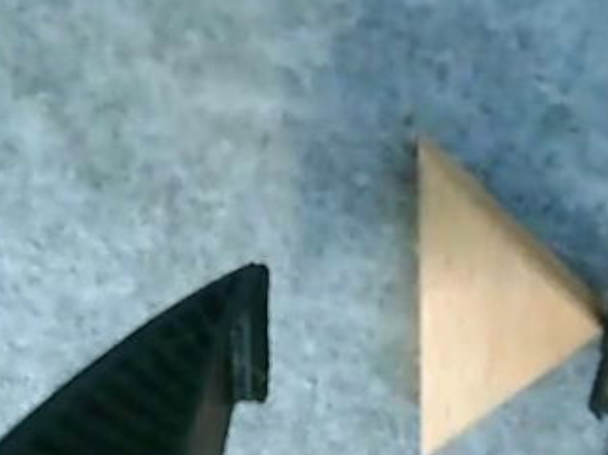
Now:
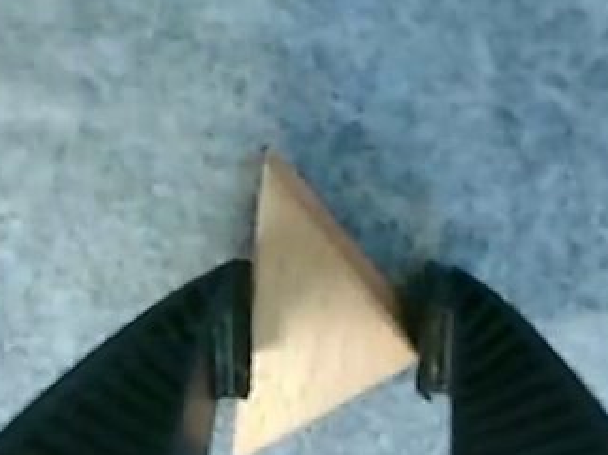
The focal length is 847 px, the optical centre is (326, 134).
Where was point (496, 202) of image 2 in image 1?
out of view
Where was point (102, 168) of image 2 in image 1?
[303, 157]
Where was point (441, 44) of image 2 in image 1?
out of view
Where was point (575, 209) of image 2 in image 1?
out of view
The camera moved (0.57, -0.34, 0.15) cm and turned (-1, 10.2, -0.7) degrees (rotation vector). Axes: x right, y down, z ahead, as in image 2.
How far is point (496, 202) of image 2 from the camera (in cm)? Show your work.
Match in image 1: out of view, so can't triangulate
Estimated depth ≈ 9.6 cm
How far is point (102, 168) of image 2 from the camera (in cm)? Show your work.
Match in image 1: (303, 157)
Lens distortion: small
With the camera's turn undone = (303, 157) rotated by (1, -10.2, 0.7) degrees = (150, 141)
Shift in x = 150 - 102 = 48 px
Pixels from centre = 150 - 326 = -176 px
Depth = (focal length × move right - pixels from centre × move ahead) / shift = (847 × 0.57 - (-176) × 0.15) / 48 = (482.79 - (-26.4)) / 48 = 509.19 / 48 = 10.6 cm
